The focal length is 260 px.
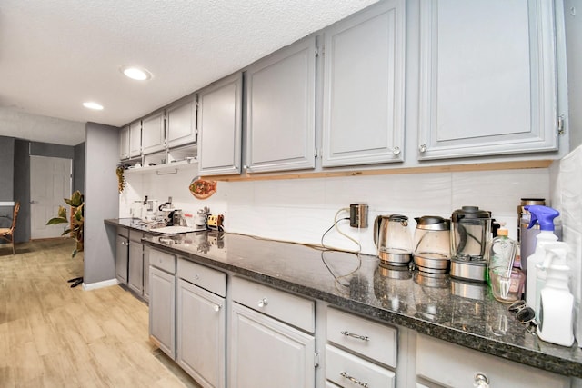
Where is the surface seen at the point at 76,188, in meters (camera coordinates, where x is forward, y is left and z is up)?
(6.77, 5.59, 0.14)

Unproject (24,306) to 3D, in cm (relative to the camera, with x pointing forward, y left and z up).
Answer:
(285, 294, -124)

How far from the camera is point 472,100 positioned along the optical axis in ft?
3.31

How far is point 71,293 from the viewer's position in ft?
10.7

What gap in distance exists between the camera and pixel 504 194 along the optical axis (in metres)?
1.20

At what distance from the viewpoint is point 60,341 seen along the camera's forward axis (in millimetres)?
2217

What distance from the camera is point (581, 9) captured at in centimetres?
83

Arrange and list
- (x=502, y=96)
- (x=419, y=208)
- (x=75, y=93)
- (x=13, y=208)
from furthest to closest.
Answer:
(x=13, y=208)
(x=75, y=93)
(x=419, y=208)
(x=502, y=96)

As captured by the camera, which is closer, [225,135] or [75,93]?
[225,135]

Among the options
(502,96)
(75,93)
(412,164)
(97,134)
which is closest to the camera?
(502,96)

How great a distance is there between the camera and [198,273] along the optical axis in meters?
1.61

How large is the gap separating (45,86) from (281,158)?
2326 millimetres

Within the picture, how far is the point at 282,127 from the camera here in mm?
1646

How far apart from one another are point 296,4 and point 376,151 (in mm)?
834

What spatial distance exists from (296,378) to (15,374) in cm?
210

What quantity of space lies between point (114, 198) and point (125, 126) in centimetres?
102

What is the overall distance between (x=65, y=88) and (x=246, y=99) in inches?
70.6

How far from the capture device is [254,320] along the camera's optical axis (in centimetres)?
129

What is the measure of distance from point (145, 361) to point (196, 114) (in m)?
2.04

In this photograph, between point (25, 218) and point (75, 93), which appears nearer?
point (75, 93)

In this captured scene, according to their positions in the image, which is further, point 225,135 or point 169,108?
point 169,108

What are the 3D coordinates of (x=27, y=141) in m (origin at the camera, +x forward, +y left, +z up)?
(6.11, 6.21, 1.24)

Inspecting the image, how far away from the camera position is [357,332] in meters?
0.93
